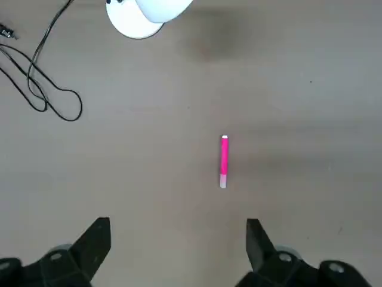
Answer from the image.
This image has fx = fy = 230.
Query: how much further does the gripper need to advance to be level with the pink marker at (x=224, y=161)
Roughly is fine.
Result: 42 cm
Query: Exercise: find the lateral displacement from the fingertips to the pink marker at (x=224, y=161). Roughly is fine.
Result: 8 cm right
